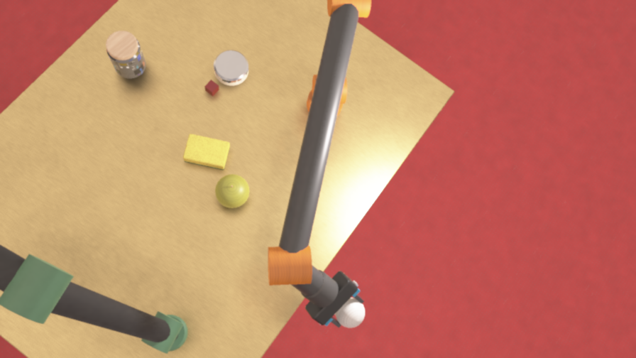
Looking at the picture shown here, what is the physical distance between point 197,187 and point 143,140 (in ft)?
0.579

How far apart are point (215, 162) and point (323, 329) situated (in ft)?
3.578

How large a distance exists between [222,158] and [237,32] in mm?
356

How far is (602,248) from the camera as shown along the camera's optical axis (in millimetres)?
2420

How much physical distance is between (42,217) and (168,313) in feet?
1.186

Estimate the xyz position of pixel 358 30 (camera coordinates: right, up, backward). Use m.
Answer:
(0.107, 0.394, -1.509)

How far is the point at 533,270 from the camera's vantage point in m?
2.357

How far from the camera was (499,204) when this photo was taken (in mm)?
2419

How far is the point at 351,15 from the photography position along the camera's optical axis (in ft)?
3.452

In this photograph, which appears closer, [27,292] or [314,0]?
[27,292]

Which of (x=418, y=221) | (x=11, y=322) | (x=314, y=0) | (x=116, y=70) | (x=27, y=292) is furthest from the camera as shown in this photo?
(x=418, y=221)

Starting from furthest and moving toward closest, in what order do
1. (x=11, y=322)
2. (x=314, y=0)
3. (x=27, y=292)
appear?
(x=314, y=0)
(x=11, y=322)
(x=27, y=292)

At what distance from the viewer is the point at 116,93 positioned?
4.528 feet

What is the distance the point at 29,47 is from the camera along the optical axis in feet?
7.751

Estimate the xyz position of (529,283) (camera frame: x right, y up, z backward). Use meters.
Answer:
(0.872, -0.432, -2.338)

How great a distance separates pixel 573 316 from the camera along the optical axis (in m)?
2.322

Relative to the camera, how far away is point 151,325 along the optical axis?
100.8 cm

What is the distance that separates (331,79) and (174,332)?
1.897ft

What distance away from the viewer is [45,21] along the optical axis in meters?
2.402

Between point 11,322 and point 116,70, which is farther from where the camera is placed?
point 116,70

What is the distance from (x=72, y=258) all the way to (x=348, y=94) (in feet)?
2.498

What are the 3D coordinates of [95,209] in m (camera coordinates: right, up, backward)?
(-0.510, -0.069, -1.298)
